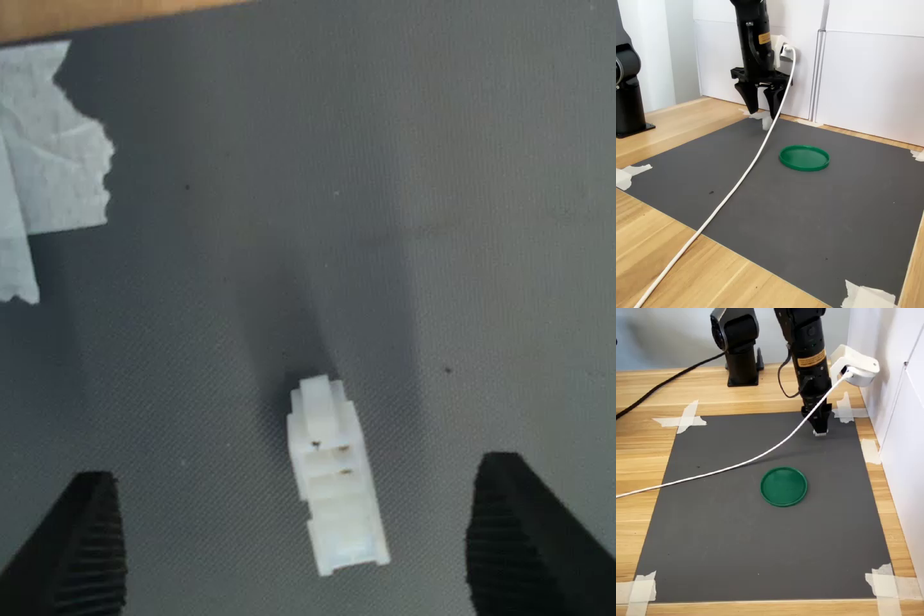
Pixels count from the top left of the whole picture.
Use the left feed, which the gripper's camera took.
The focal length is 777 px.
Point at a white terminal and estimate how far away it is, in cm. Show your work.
Pixel: (334, 488)
Opposite edges: (311, 377), (353, 566)
Apparent span = sqrt((353 - 311)^2 + (566 - 377)^2) = 194 px
Actual span ≈ 3.2 cm
Depth = focal length * actual span / apparent span = 777 * 3.2 / 194 = 12.8 cm
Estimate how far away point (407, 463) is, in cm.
15.0
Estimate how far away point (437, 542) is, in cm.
15.5
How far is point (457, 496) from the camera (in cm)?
15.2
